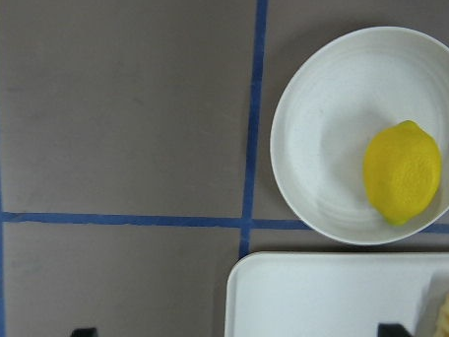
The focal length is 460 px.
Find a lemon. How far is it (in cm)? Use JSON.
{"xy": [403, 159], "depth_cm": 38.7}
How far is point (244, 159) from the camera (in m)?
0.43
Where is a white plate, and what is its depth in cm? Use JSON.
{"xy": [374, 78], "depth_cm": 42.2}
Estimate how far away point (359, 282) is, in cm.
46.6
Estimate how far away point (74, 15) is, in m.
0.40
